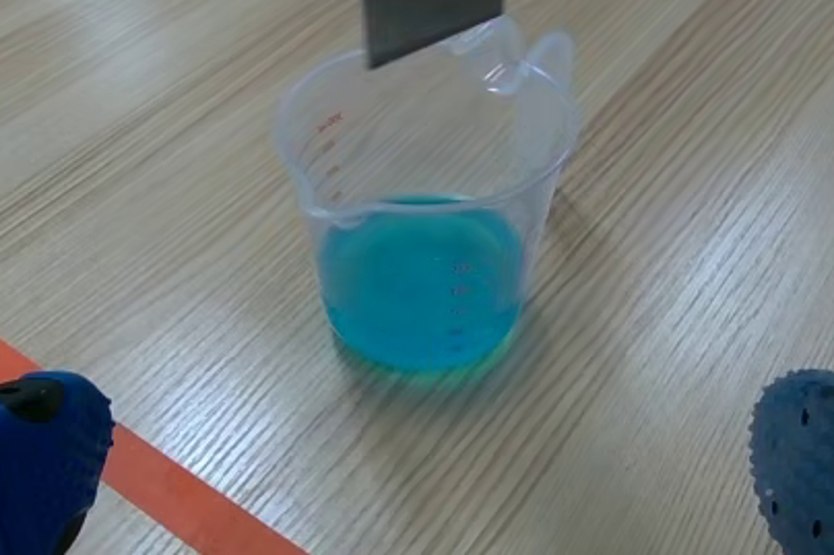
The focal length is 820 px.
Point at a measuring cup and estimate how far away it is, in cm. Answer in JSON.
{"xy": [424, 159], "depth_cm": 30.7}
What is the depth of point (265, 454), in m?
0.271
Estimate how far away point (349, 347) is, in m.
0.297
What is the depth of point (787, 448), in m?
0.103
